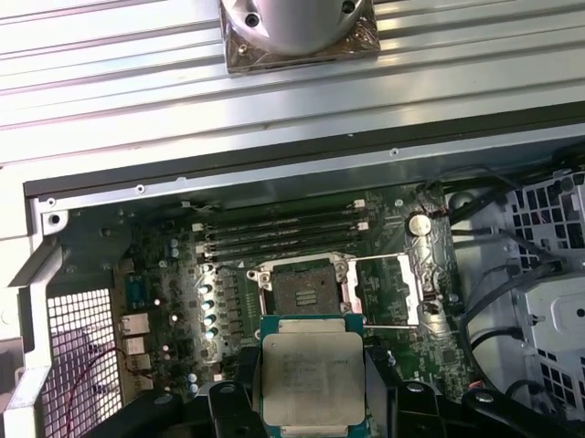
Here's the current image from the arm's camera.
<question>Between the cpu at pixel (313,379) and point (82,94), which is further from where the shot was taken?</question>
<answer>point (82,94)</answer>
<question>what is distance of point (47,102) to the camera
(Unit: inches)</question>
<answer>14.7 in</answer>
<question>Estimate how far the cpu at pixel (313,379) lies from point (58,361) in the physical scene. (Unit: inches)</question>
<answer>7.0 in</answer>
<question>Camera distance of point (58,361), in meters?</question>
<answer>0.230 m</answer>
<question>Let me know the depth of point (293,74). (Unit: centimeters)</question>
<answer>37.7 cm</answer>
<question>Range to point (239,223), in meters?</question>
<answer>0.340 m</answer>
